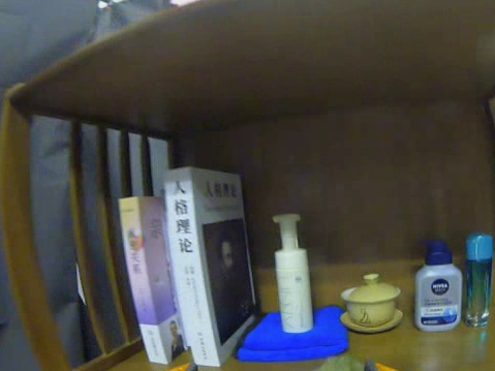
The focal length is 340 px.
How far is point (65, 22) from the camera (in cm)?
80.1
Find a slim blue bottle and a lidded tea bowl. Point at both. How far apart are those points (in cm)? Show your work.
Slim blue bottle: pixel (478, 279), depth ~ 39.4 cm
Lidded tea bowl: pixel (371, 303), depth ~ 42.2 cm
Difference in the image plane ~ 14.8 cm
Depth difference = 42.2 - 39.4 = 2.8 cm
Total distance = sqrt(difference in the image plane**2 + depth difference**2) = sqrt(14.8**2 + 2.8**2) = 15.1 cm
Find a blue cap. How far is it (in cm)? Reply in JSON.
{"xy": [438, 253], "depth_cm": 40.1}
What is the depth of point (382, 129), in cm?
49.4
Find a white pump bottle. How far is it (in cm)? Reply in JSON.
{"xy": [294, 279], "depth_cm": 44.1}
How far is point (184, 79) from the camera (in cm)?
31.5
